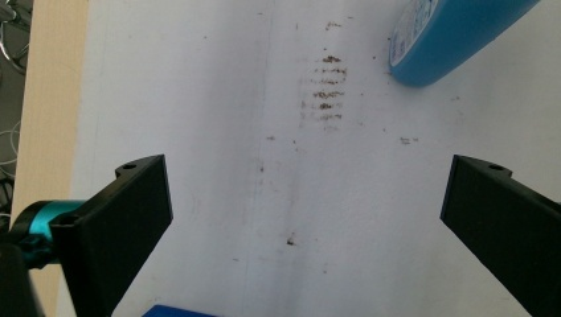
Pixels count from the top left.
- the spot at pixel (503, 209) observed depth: 74 mm
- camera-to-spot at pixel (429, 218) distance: 262 mm
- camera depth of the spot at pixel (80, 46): 328 mm
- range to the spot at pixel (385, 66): 269 mm
